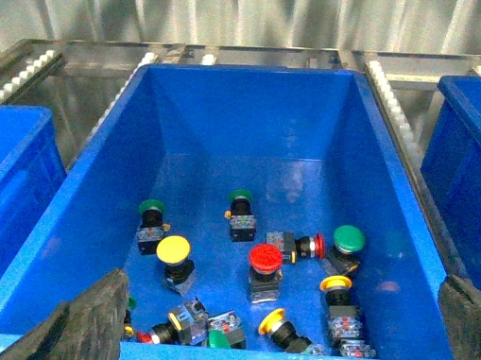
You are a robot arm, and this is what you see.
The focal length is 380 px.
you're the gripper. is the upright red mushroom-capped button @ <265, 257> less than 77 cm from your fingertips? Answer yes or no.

yes

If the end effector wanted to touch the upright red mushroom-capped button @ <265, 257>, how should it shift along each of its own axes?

1.5 cm to the right / 20.7 cm down / 26.8 cm forward

